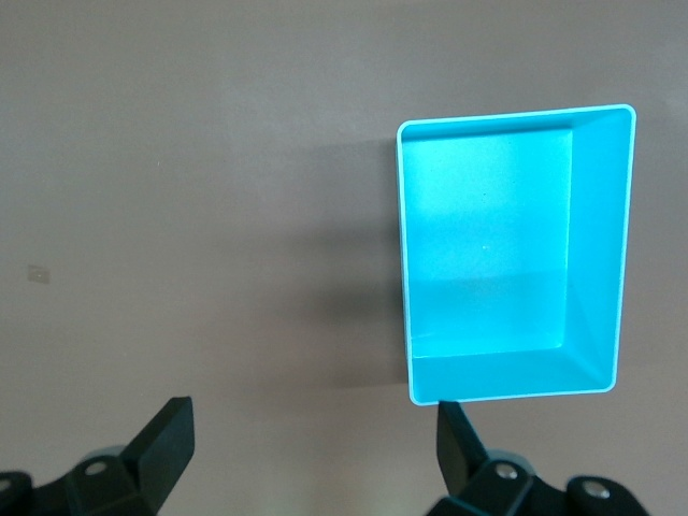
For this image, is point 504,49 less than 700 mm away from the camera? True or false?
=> true
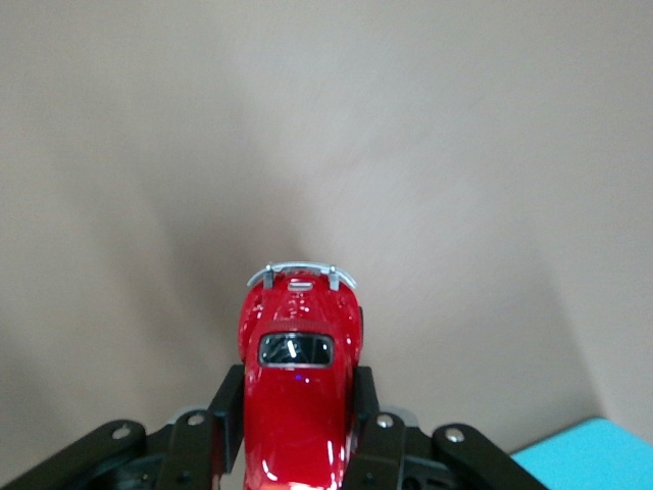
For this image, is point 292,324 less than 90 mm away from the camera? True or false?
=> false
